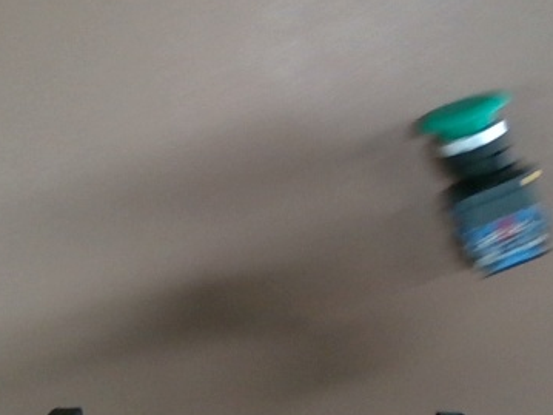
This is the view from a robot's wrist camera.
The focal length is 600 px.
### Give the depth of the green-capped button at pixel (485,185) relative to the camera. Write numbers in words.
Two hundred sixty-eight millimetres

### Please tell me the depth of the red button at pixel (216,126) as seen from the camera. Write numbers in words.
Not in frame

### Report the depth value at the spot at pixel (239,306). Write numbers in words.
Three hundred eight millimetres

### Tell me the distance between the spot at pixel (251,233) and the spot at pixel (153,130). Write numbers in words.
Seventy millimetres

